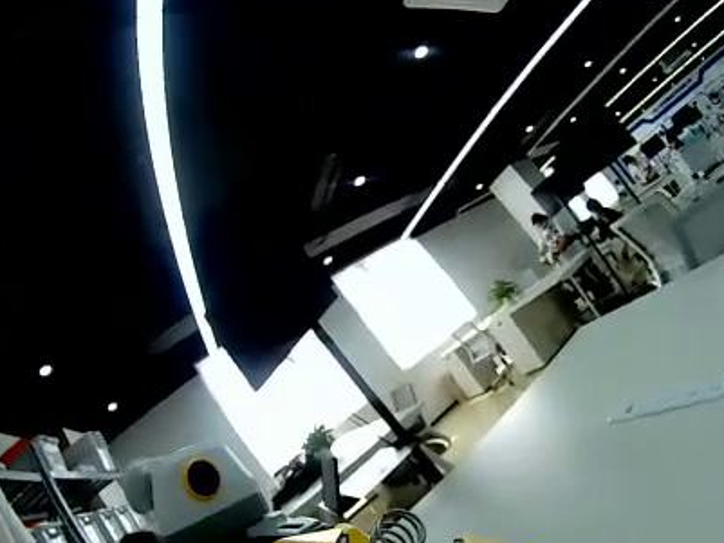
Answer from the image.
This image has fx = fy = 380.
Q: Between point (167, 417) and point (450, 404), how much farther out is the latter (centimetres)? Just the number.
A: 93
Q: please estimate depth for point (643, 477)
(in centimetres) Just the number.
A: 32
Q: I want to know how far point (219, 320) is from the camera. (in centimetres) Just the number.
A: 132
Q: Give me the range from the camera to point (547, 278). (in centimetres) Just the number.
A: 381
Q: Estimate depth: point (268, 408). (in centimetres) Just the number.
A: 415
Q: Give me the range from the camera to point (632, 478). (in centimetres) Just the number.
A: 33
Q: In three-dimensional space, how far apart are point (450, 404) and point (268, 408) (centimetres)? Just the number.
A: 238
